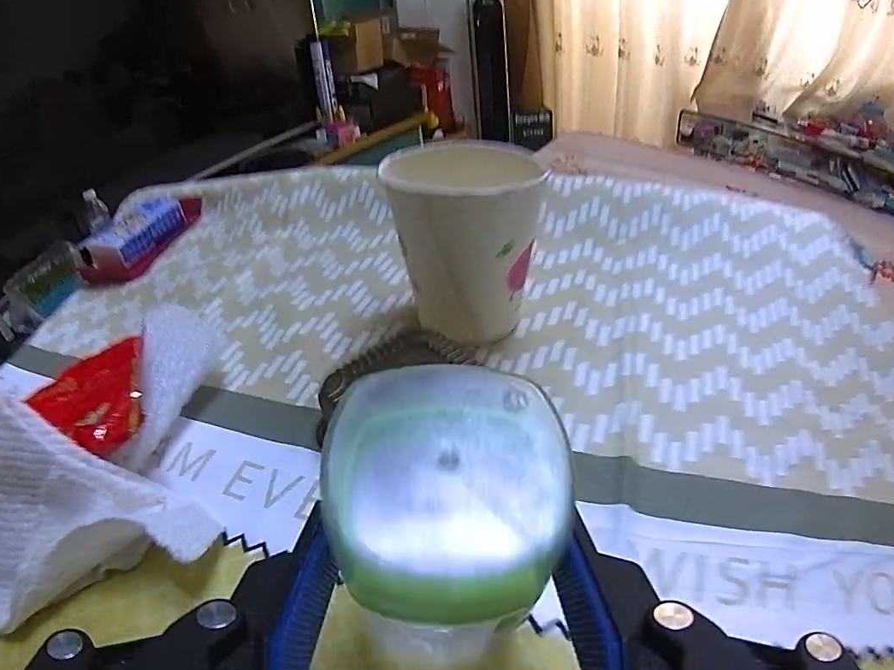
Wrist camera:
(1) need width of the paper cup at (464, 202)
I need it in centimeters. Round it.
Solution: 6
(2) please estimate depth for the paper cup at (464, 202)
I need it in centimeters. Round it.
Solution: 21
